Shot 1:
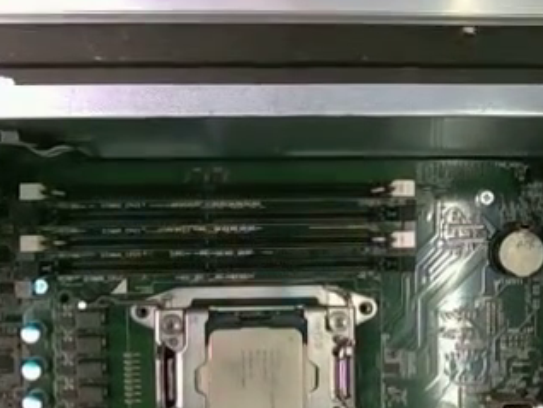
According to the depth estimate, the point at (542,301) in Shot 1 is 294 millimeters from the camera.
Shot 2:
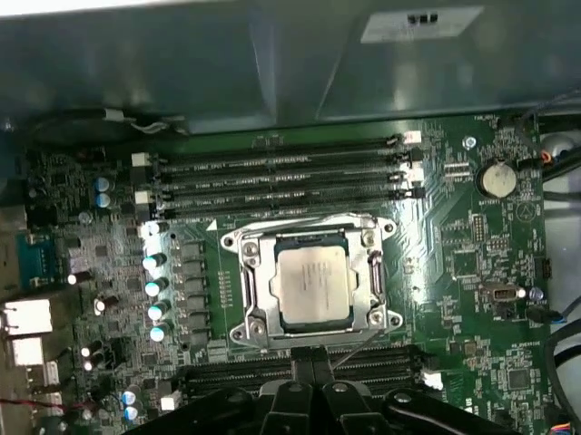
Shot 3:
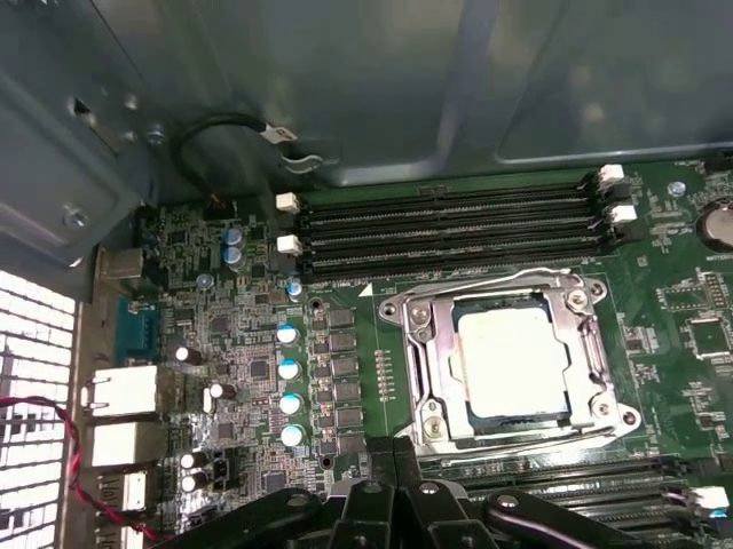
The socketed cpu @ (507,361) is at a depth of 187 millimeters.
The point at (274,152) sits 190 millimeters from the camera.
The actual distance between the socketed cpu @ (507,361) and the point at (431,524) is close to 108 millimeters.
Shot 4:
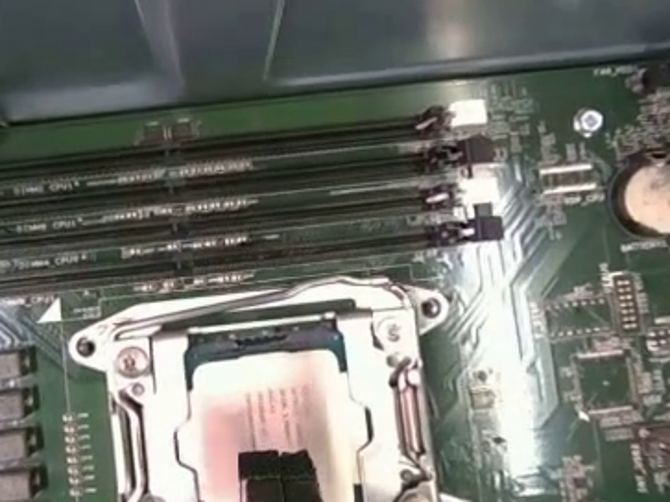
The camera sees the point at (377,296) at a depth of 201 millimeters.
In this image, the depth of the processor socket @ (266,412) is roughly 192 millimeters.
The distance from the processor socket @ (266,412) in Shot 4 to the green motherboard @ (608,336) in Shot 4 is 97 millimeters.
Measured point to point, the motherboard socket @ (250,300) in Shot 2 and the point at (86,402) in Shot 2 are 105 millimeters apart.
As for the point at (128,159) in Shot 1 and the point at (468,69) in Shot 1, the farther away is the point at (128,159) in Shot 1.
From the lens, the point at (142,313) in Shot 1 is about 278 millimeters away.
